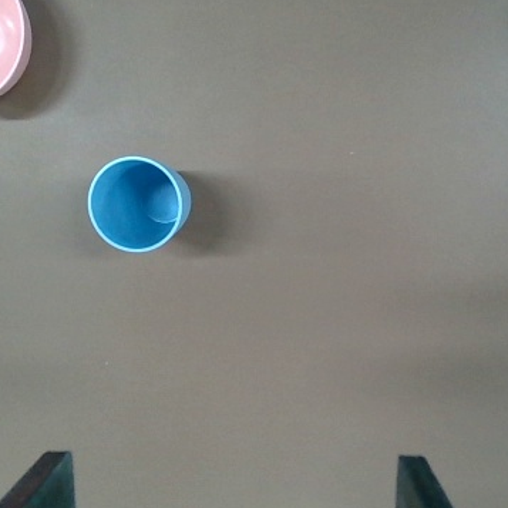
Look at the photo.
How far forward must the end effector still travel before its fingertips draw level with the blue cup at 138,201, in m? Approximately 0.397 metres
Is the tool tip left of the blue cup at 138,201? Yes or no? No
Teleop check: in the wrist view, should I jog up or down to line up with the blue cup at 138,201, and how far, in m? Up by 0.081 metres
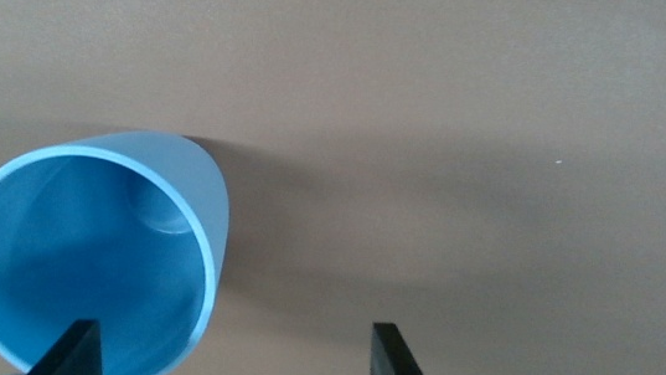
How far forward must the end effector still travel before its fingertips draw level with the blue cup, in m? Approximately 0.067 metres
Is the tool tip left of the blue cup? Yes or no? No
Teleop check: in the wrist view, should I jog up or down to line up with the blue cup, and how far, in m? Up by 0.020 metres
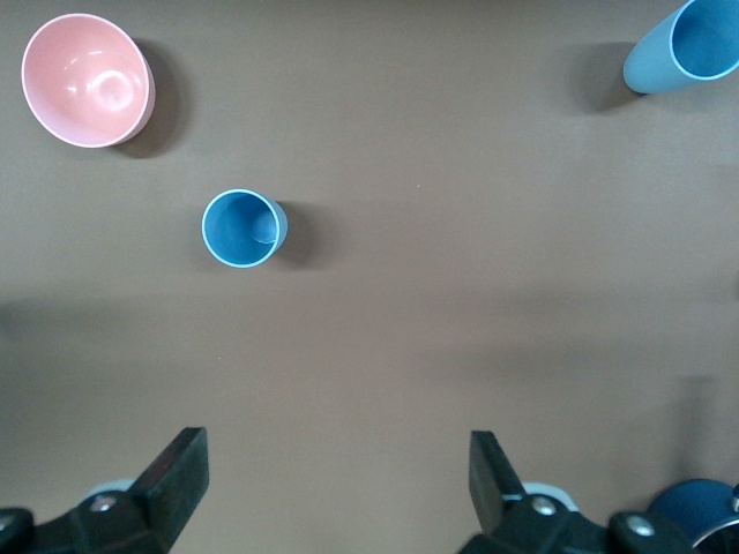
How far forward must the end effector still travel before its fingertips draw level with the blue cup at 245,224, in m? Approximately 0.393 metres
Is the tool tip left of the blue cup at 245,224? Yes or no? No
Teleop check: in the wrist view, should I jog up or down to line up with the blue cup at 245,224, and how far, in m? Up by 0.081 metres
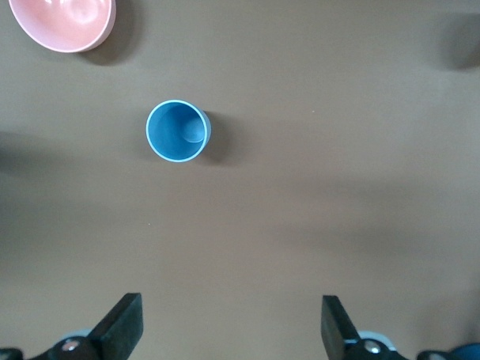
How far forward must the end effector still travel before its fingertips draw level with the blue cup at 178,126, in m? Approximately 0.338 metres
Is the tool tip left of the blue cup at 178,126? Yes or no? No
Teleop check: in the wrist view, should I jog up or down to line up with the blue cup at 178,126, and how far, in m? Up by 0.123 metres
